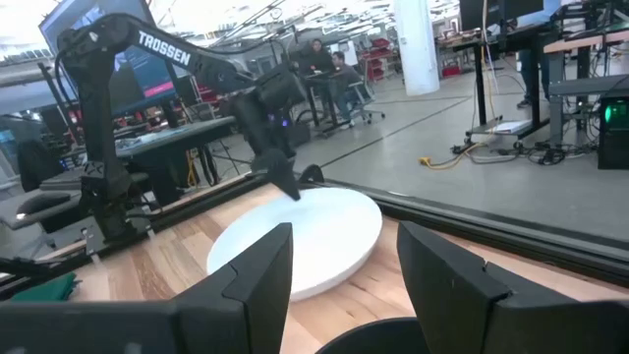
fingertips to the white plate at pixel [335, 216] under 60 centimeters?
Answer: Yes.
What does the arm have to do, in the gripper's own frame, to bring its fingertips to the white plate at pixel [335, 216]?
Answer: Right 2.2 centimeters / down 18.4 centimeters / forward 36.8 centimeters.
